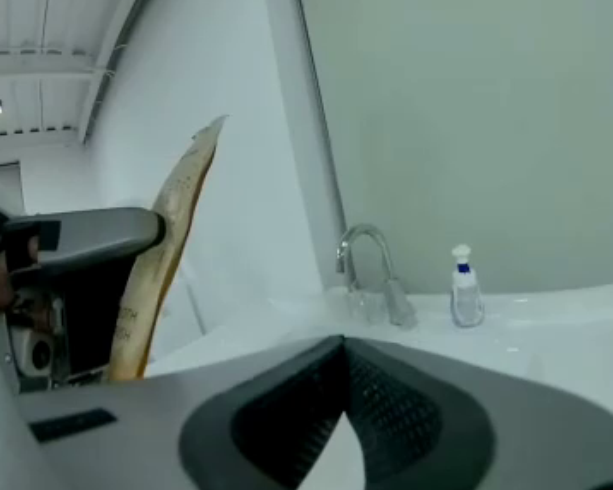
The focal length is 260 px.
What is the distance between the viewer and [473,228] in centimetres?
59.7

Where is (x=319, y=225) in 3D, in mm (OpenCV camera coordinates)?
(39, -61, 802)

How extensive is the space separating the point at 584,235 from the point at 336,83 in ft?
2.82

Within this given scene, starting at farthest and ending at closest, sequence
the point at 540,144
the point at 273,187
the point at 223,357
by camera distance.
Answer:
the point at 273,187, the point at 223,357, the point at 540,144

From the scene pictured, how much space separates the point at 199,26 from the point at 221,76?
0.36 metres

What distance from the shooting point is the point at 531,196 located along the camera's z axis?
1.566 feet

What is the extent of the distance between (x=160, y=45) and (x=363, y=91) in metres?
1.36

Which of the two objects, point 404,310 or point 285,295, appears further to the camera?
point 285,295

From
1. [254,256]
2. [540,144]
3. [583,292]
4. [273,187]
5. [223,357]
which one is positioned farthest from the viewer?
[254,256]

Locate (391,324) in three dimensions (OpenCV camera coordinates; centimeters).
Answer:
(19.4, 19.2, 58.0)

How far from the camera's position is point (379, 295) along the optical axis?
65.2 cm

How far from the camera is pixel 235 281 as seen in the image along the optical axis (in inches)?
44.24

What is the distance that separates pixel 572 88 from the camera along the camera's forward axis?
0.33 metres

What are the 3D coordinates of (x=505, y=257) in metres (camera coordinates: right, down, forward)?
(0.521, 0.048, 0.558)

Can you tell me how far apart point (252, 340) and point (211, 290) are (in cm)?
67.8

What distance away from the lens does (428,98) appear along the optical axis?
1.892 feet

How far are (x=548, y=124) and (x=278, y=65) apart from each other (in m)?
0.78

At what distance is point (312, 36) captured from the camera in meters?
0.75

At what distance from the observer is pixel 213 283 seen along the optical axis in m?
1.27

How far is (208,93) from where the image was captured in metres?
0.95

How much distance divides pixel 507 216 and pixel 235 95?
0.96 metres

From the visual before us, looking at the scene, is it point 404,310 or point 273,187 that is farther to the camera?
point 273,187

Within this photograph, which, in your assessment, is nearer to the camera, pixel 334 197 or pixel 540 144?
pixel 540 144
